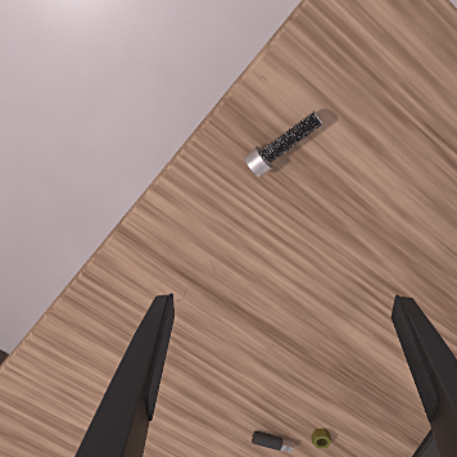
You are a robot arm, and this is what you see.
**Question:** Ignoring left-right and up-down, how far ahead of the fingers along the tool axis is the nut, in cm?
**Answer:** 15.7cm.

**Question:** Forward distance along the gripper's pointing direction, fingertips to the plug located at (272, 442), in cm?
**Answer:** 15.7cm.

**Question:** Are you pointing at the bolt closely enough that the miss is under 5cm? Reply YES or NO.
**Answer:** YES.

